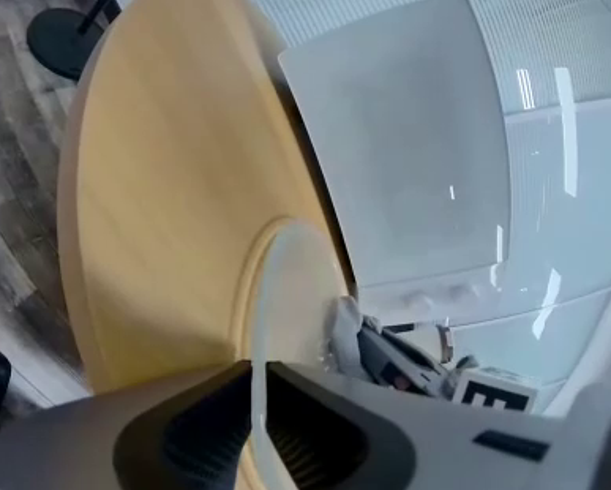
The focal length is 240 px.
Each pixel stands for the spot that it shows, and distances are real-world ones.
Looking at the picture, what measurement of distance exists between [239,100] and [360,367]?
0.28m

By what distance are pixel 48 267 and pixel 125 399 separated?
2.360 ft

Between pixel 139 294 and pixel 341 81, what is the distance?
29.8 centimetres

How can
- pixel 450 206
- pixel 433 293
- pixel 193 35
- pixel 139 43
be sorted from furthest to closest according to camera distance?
pixel 433 293
pixel 450 206
pixel 193 35
pixel 139 43

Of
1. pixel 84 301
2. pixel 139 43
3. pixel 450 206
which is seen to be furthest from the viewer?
pixel 450 206

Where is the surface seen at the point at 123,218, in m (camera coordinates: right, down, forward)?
(-0.060, -0.009, 0.065)

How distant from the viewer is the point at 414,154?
0.930ft

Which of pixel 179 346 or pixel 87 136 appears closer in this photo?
pixel 87 136

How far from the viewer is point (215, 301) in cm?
11.0

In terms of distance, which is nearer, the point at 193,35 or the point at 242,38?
the point at 193,35

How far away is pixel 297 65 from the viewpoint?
9.82 inches

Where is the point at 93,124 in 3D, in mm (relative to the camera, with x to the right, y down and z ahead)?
(-69, -43, 56)

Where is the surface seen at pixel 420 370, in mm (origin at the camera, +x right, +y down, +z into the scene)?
(118, 121, 217)

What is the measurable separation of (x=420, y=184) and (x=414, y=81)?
0.405 feet

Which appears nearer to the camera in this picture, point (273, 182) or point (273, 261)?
point (273, 261)

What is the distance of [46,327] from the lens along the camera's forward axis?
37.4 cm

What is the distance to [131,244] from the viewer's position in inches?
2.62

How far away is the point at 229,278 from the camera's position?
4.74 inches

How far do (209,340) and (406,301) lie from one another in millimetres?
357

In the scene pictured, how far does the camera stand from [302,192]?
0.27 meters

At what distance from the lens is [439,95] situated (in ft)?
0.80

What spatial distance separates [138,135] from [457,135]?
1.064ft

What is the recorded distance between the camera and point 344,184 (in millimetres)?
317
